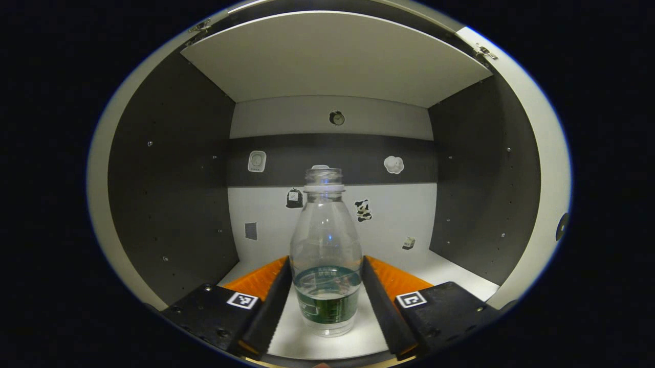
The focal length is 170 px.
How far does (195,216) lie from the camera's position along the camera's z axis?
0.616ft

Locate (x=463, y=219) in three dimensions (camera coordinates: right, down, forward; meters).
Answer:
(0.283, 0.078, 0.242)

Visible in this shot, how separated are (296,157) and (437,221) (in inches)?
14.85

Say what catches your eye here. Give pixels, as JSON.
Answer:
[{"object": "clear plastic bottle", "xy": [326, 245]}]

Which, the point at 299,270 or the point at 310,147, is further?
the point at 310,147

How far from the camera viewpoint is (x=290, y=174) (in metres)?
0.312

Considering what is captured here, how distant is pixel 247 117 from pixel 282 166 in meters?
0.153

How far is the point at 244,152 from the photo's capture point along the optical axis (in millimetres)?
301

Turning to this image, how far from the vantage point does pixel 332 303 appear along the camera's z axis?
0.323ft

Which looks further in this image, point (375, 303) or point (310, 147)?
point (310, 147)

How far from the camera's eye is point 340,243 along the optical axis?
110 mm

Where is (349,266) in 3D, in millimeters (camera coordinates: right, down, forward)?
(18, 69, 109)

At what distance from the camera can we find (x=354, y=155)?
12.67 inches

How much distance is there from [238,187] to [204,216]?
106mm

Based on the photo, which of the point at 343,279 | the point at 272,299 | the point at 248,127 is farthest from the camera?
the point at 248,127

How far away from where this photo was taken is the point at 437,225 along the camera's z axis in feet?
1.095

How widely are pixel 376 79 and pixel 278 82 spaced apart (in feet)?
0.626

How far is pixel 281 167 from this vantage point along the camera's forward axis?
31.0cm
